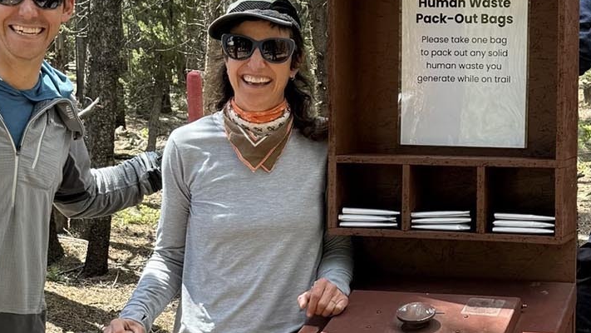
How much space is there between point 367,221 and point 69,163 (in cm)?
95

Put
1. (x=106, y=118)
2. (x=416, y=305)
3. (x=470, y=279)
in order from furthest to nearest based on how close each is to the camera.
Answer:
(x=106, y=118) > (x=470, y=279) > (x=416, y=305)

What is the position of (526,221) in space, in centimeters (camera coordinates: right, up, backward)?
(61, -15, -291)

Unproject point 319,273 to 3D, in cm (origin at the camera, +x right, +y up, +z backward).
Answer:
(7, -29, -303)

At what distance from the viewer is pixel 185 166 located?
10.2ft

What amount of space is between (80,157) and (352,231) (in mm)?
929

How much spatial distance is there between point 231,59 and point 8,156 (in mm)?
643

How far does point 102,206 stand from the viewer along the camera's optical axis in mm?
3504

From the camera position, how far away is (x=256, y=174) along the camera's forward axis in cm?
306

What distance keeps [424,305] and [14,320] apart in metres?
1.16

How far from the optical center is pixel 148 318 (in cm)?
308

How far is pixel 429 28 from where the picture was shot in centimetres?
310

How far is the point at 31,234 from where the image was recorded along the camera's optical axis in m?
3.19

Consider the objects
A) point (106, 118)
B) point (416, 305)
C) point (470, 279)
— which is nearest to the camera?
point (416, 305)

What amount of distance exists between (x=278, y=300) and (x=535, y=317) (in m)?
0.69

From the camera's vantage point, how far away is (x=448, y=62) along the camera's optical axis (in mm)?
3089

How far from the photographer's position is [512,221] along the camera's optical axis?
2.92m

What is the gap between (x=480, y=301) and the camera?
2796mm

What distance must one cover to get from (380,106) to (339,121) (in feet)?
0.66

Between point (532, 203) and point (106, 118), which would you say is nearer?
point (532, 203)

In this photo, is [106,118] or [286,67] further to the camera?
[106,118]

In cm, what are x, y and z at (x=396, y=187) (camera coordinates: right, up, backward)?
(29, -6, -321)

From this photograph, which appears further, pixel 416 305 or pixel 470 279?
pixel 470 279
